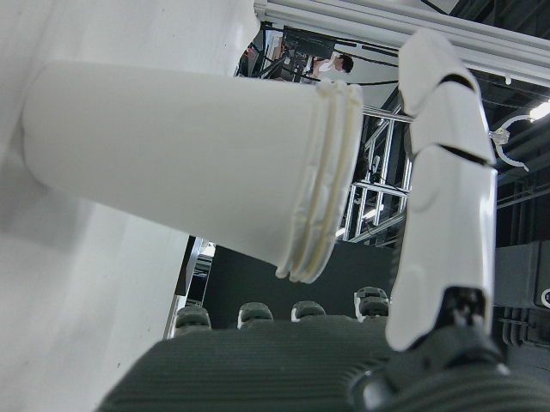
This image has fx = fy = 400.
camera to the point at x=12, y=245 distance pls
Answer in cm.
15.3 centimeters, roughly.
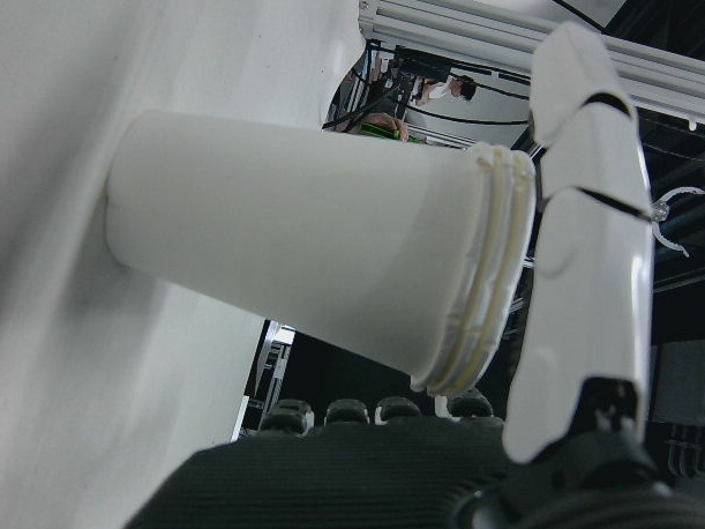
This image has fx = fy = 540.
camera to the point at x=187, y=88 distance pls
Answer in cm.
19.7 centimeters, roughly.
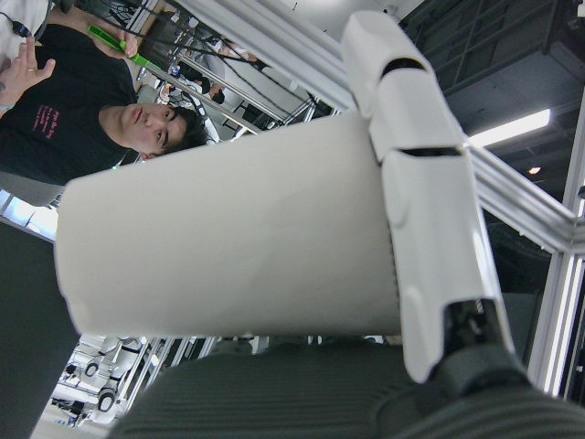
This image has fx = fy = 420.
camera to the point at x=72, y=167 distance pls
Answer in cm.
123.6 centimeters, roughly.
